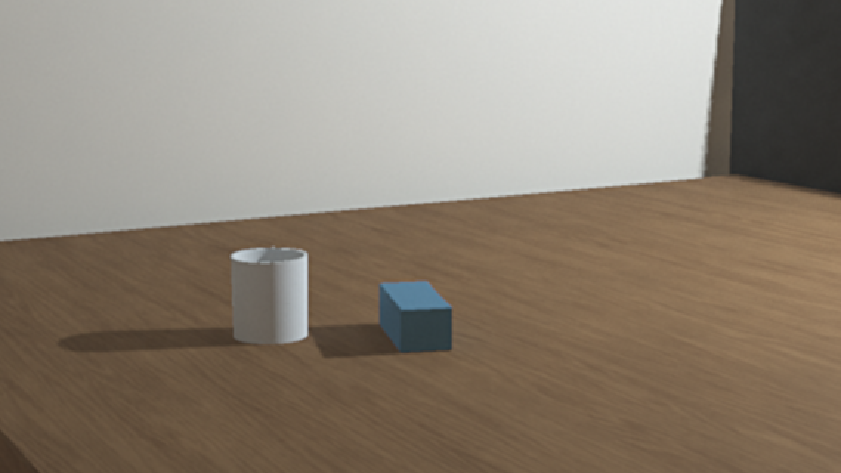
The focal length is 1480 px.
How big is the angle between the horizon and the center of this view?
11 deg
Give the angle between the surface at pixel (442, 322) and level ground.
90 deg
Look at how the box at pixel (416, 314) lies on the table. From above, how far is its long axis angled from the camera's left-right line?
79 deg
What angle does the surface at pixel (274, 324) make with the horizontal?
89 deg
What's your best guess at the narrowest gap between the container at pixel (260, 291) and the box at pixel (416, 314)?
2 inches
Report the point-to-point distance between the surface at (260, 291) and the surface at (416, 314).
4 inches
